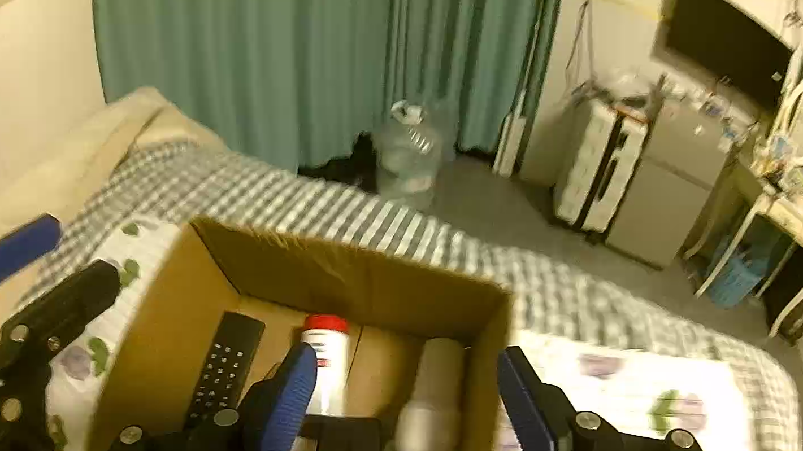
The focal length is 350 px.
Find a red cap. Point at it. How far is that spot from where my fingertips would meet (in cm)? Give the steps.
Where the fingertips would meet: pixel (410, 354), depth ≈ 12.9 cm
Red cap: pixel (315, 322), depth ≈ 25.8 cm
Forward = object depth - fingertip depth = 25.8 - 12.9 = 12.9 cm
Right of the fingertips ≈ -7.2 cm
Down from the fingertips ≈ 1.2 cm
Total distance = √(forward² + right² + down²) = √(12.9² + (-7.2)² + 1.2²) = 14.8 cm
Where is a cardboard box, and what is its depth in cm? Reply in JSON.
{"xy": [274, 278], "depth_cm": 24.9}
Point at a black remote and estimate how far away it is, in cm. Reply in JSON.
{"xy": [233, 344], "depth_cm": 24.8}
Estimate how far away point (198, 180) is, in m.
0.408
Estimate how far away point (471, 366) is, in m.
0.238
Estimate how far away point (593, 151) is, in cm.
127.0
